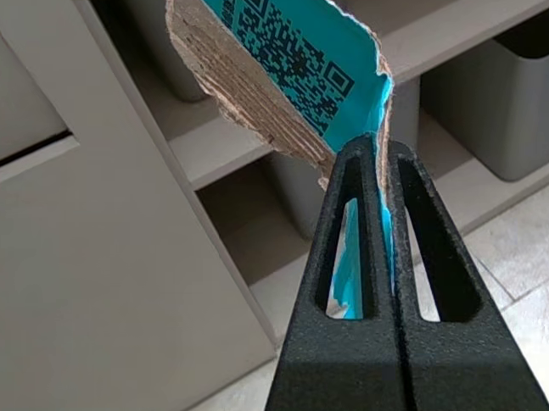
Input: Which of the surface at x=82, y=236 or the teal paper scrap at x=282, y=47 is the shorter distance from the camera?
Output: The teal paper scrap at x=282, y=47 is the nearer one.
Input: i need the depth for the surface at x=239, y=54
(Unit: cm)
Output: Roughly 14.3 centimetres.
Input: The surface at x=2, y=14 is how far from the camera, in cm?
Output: That's 37.1 centimetres.
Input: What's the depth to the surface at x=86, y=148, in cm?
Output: Looks like 46.9 centimetres.
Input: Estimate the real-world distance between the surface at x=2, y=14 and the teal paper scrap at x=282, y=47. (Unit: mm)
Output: Around 313 millimetres, point to point.
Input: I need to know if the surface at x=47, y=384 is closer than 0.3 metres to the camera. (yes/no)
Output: No
